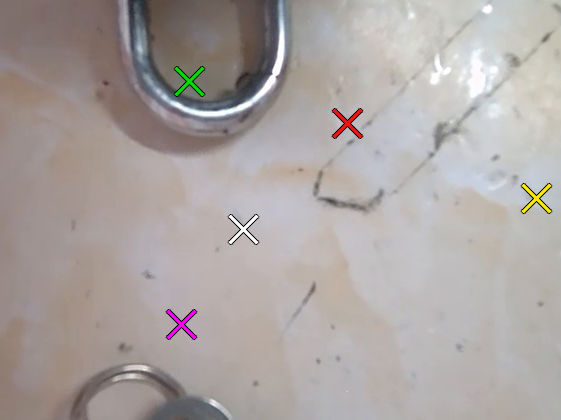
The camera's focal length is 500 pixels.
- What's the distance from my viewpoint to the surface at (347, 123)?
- Its depth is about 95 mm.
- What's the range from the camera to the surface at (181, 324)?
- That's 89 mm.
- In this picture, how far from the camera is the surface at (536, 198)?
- 98 mm, roughly.
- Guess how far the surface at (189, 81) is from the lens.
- Close to 92 mm.
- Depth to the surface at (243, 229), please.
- 91 mm from the camera.
